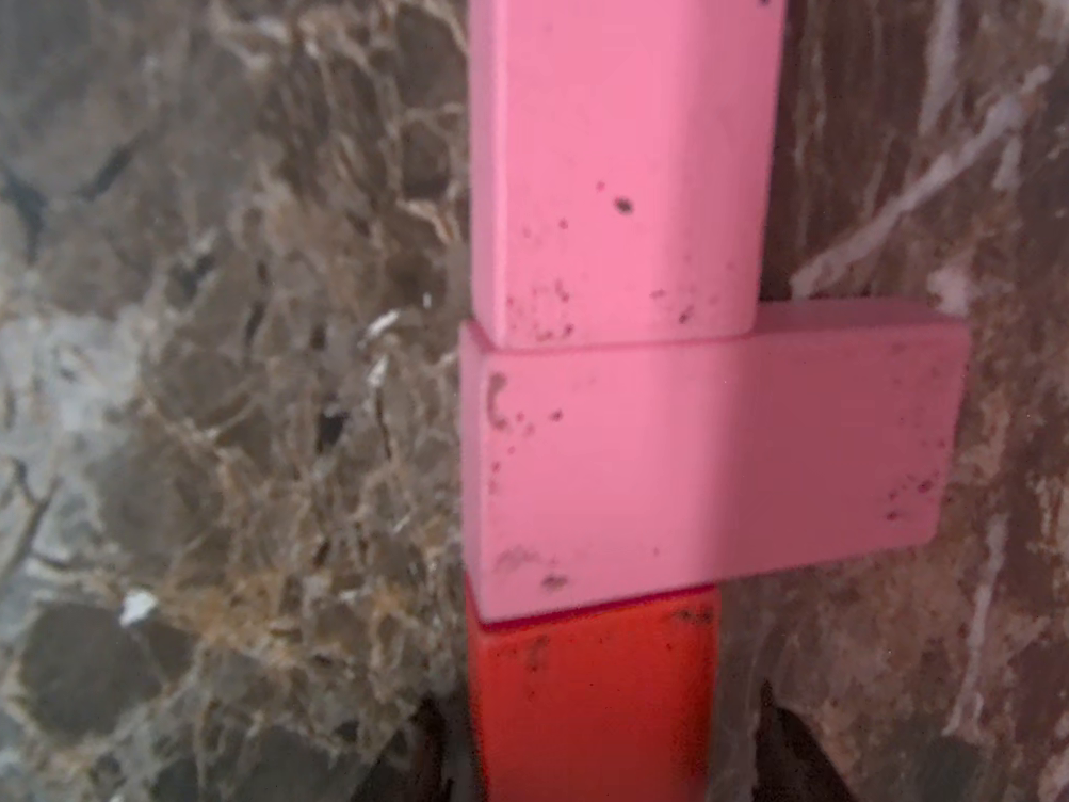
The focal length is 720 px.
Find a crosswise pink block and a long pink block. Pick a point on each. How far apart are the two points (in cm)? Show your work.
Crosswise pink block: pixel (708, 452), depth ~ 8.3 cm
Long pink block: pixel (630, 7), depth ~ 6.6 cm
Offset in the image plane ~ 4.2 cm
Depth offset = 8.3 - 6.6 = 1.7 cm
Total distance = sqrt(offset in the image plane**2 + depth offset**2) = sqrt(4.2**2 + 1.7**2) = 4.5 cm
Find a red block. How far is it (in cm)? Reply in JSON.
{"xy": [592, 762], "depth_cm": 8.9}
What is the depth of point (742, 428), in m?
0.083
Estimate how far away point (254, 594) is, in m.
0.084
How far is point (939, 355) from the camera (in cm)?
8.8
